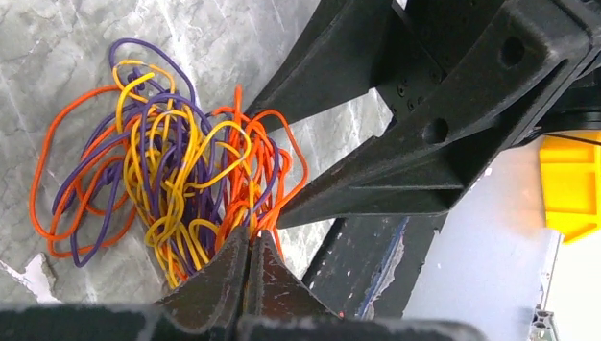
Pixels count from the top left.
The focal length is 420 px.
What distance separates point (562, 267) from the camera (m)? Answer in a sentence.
It's about 0.833 metres away.
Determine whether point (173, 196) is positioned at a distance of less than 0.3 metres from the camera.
yes
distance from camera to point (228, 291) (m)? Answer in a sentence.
It's roughly 0.086 metres from the lens.
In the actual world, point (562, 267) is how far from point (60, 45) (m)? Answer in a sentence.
I'd say 0.937 metres.
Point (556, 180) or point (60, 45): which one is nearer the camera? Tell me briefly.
Closer: point (60, 45)
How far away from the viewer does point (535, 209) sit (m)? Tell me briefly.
Roughly 0.677 metres.
